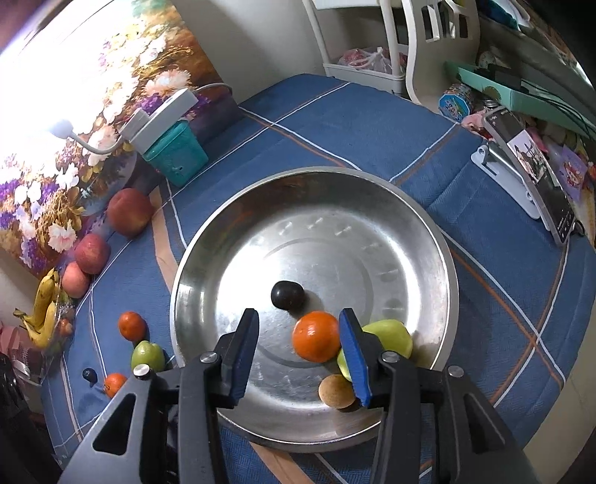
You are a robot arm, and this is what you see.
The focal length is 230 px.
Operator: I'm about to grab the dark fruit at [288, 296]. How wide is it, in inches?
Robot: Looks like 1.1 in.
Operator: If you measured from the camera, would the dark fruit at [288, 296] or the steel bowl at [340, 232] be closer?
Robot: The closer one is the dark fruit.
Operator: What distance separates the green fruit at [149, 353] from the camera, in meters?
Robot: Depth: 0.177 m.
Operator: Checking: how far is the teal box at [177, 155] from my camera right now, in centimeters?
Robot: It's roughly 28.0 cm from the lens.
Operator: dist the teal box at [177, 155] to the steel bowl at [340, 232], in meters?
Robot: Roughly 0.262 m in a straight line.
